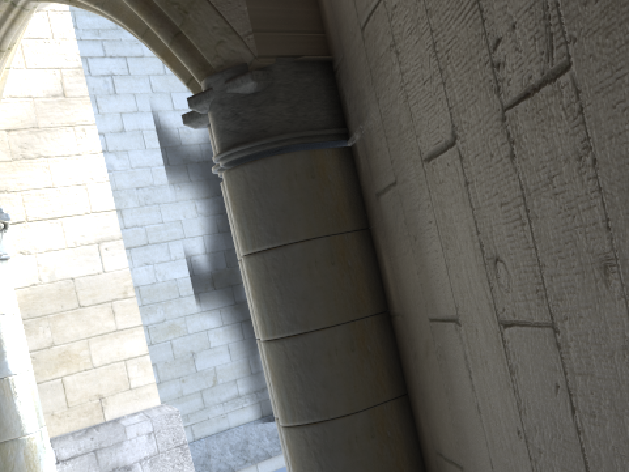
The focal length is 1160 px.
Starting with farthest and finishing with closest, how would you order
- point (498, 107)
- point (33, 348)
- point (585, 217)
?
point (33, 348) → point (498, 107) → point (585, 217)

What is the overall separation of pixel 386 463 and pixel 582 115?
176 cm

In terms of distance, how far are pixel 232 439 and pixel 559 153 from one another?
273 inches

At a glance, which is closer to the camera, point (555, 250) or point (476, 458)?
point (555, 250)

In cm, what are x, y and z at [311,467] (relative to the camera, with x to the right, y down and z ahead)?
(-1, 60, 298)

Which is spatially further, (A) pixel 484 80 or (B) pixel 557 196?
(A) pixel 484 80

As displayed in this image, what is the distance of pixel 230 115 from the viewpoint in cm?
302

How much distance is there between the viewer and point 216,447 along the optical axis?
26.6 feet

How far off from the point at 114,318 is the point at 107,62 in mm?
3387

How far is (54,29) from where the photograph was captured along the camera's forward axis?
5.27 meters

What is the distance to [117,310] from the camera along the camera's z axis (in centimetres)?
521

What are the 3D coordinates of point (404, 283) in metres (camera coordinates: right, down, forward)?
(0.22, 0.12, 2.85)

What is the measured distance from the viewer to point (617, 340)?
1482mm

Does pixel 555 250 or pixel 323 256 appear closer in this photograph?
pixel 555 250

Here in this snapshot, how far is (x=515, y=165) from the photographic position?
5.74 feet

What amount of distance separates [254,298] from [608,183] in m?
1.74

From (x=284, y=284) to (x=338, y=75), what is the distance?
595 millimetres

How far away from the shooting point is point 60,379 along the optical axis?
4.89 metres

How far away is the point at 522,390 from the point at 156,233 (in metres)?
6.33

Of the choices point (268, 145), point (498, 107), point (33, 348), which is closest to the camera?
point (498, 107)

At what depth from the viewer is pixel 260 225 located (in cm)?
300

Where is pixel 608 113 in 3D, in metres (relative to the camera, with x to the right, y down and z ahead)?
(0.33, -0.14, 1.36)

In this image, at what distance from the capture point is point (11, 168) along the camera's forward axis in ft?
16.2
